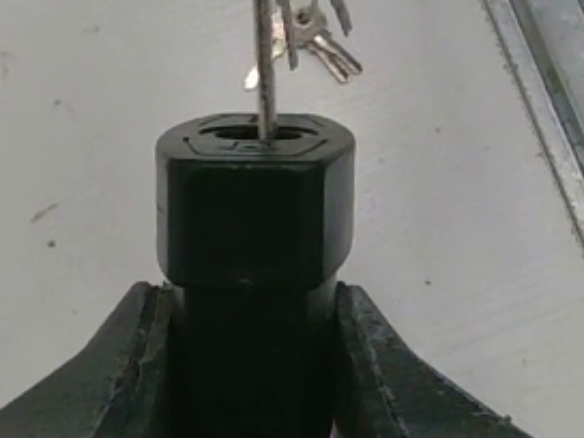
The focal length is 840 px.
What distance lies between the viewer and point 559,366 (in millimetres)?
361

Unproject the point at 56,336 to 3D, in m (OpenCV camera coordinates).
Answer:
(-0.111, 0.055, 0.394)

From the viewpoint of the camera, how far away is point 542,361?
14.25 inches

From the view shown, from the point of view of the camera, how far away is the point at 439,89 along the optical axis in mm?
395

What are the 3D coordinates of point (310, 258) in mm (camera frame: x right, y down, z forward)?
(2, 5, 107)

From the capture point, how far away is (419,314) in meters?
0.373

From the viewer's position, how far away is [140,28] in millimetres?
424

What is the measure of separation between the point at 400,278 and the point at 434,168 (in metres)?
0.053

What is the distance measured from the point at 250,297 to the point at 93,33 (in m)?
0.349

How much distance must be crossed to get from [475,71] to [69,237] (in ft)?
0.682

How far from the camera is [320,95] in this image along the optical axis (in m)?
0.402

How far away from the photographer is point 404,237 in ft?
1.253

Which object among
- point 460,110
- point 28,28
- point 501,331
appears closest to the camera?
point 501,331

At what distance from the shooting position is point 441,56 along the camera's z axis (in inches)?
15.69

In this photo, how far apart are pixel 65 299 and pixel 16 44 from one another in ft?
0.456

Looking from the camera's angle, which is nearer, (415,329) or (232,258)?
(232,258)

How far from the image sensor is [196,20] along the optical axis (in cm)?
42.0

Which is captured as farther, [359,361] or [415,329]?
[415,329]

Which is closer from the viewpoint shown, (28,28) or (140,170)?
(140,170)

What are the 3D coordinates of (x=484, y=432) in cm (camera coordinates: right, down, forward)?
(1.9, 2.1, 8.3)

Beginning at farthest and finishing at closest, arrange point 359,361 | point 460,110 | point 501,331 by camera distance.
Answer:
point 460,110
point 501,331
point 359,361

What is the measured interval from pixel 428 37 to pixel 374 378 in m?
0.326

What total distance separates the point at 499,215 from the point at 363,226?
2.36 inches
